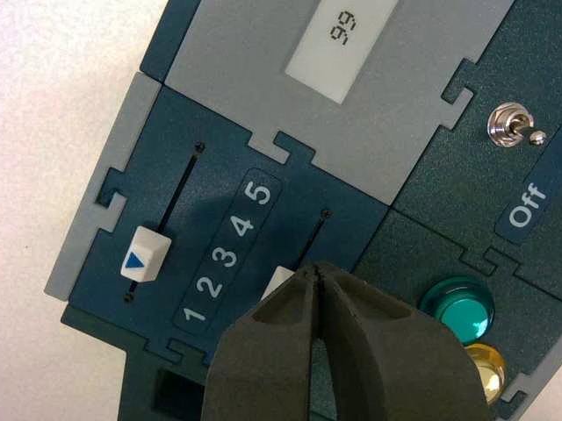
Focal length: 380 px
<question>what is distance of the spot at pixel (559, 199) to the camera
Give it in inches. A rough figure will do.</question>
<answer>6</answer>
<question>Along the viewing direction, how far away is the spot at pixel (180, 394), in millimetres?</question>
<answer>188</answer>
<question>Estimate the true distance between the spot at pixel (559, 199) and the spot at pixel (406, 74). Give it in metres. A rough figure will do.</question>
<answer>0.08</answer>
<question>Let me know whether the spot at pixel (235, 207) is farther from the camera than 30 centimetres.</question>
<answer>nope</answer>
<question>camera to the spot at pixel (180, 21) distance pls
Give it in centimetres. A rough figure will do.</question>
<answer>14</answer>
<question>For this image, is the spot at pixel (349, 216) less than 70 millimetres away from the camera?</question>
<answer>nope</answer>
